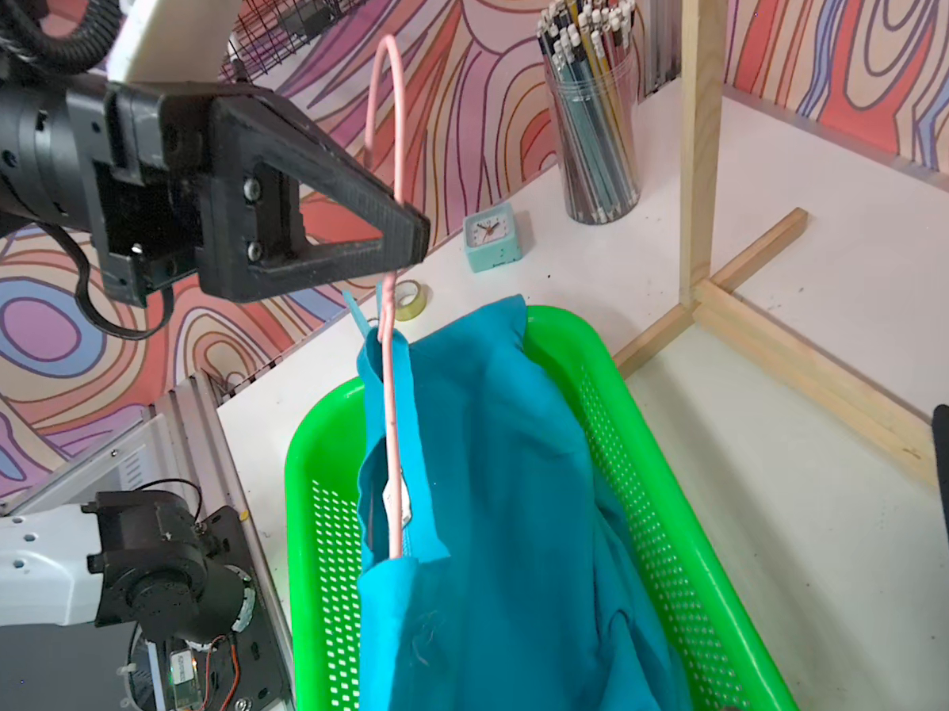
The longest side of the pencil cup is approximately 15.0 centimeters.
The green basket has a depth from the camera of 29.0 centimeters.
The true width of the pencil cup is 7.2 centimeters.
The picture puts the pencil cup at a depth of 48.3 centimeters.
